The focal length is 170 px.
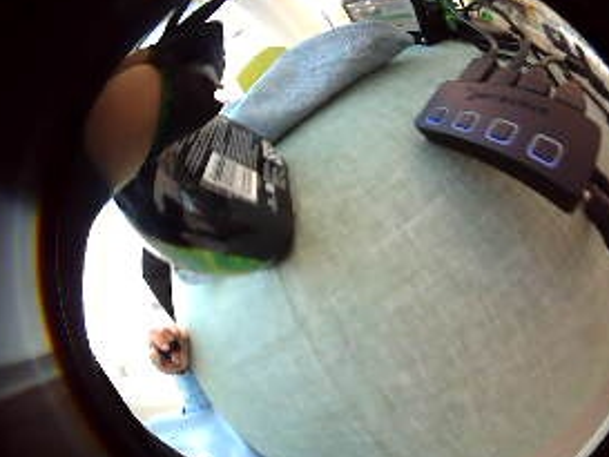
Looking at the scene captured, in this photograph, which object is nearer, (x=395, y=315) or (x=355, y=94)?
(x=395, y=315)

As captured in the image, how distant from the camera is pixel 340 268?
9.8 cm

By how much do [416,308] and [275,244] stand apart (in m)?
0.09

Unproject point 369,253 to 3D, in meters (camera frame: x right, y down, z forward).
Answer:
(0.036, 0.014, 0.089)

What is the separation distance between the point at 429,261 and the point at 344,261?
0.05 meters

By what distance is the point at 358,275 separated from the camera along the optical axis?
3.51 inches

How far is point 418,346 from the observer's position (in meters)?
0.06

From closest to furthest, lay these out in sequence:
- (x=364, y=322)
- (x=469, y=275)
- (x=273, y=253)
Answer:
1. (x=469, y=275)
2. (x=364, y=322)
3. (x=273, y=253)

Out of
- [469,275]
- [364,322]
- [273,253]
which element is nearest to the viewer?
[469,275]

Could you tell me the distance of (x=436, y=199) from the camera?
7.1cm

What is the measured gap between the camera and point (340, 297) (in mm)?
92

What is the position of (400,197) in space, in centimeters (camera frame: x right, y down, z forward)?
(5.4, -1.9, 8.5)

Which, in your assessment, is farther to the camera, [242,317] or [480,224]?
[242,317]

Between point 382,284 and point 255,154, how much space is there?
12.4cm

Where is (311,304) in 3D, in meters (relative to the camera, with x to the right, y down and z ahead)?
(0.003, 0.049, 0.103)

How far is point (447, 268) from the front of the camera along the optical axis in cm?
5.9

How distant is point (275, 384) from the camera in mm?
101

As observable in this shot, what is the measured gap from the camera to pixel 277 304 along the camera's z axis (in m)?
0.12

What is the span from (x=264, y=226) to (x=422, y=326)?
3.98 inches

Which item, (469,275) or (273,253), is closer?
(469,275)

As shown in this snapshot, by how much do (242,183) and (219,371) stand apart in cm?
23.1

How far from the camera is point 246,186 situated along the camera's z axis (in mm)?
99

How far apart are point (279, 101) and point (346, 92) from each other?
0.241ft
